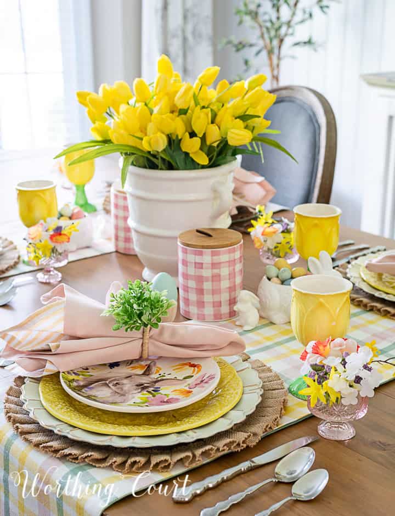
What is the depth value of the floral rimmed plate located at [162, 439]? Its depth is about 1.24 meters.
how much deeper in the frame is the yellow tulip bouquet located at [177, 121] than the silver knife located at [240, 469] Close to 0.51 meters.
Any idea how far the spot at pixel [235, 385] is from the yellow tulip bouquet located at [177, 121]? Just about 0.56 meters.
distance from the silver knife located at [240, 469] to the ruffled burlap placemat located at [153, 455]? Estimated: 0.11 meters.
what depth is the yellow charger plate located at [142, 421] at Approximately 1.29 meters.
